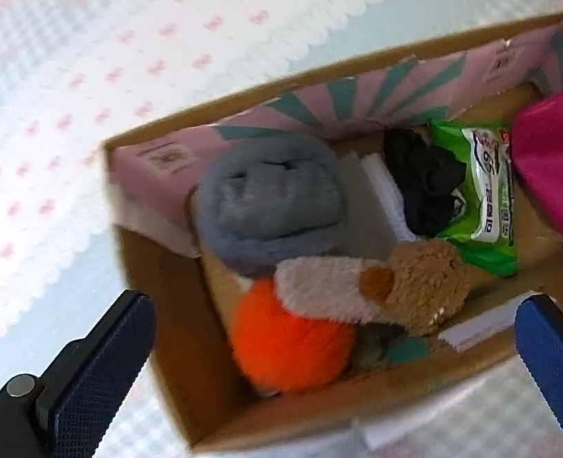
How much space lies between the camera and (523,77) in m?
0.27

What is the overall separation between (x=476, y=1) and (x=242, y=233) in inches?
11.57

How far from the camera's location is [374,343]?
0.754 ft

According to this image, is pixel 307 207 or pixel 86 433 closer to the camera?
pixel 86 433

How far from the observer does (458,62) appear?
0.22 metres

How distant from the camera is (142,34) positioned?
1.040 ft

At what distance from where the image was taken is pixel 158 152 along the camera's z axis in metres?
0.23

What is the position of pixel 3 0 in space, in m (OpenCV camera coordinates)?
(-0.307, -0.227, 0.336)

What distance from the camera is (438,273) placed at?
0.22 meters

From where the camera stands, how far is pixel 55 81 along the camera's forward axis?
314 millimetres

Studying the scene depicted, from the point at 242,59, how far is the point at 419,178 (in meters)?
0.16

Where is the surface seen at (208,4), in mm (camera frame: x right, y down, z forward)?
(-66, -185, 320)

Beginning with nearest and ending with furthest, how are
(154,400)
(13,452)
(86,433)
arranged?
(13,452), (86,433), (154,400)

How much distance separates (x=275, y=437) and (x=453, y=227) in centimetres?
15.6

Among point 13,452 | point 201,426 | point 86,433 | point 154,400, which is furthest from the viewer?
point 154,400

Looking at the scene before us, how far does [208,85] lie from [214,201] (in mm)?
117

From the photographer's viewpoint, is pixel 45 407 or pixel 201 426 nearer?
pixel 45 407

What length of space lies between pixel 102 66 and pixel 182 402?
0.26m

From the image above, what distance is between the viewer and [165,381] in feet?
0.64

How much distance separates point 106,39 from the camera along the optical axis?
0.32 metres

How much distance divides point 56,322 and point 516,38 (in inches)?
14.42

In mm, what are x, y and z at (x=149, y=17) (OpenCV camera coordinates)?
(-118, -175, 321)

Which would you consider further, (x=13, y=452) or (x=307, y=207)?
(x=307, y=207)
